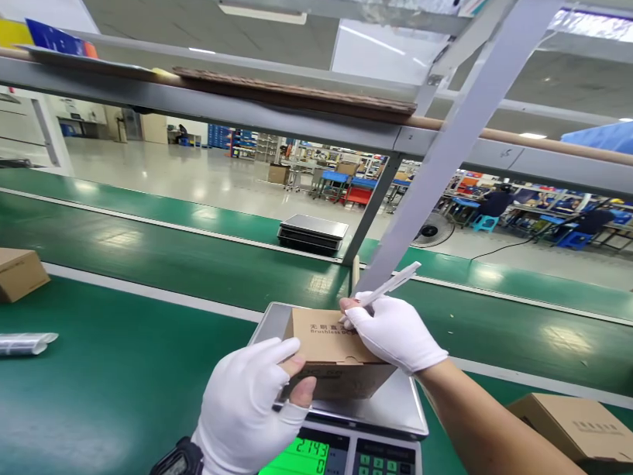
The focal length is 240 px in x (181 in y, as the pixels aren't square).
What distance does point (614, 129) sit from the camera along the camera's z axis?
1.290 ft

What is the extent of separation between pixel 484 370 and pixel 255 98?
850 millimetres

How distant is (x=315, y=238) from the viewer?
3.176 ft

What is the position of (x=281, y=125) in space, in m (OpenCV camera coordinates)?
(-0.052, -0.217, 0.369)

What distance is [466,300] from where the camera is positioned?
0.875m

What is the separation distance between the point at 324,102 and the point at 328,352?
16.45 inches

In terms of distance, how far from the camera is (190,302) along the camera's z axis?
586 mm

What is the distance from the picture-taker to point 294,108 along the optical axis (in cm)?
35.6

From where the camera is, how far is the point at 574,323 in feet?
2.802

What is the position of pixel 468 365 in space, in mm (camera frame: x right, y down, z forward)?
(363, 407, 563)

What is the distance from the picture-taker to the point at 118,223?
98.5 cm

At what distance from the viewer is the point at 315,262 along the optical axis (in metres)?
0.919

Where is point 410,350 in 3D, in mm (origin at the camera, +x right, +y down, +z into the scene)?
(91, 147, 230)

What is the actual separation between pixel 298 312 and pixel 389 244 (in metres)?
0.201

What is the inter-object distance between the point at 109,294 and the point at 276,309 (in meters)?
0.445

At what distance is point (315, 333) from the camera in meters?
0.284

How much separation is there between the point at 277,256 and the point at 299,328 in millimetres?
605
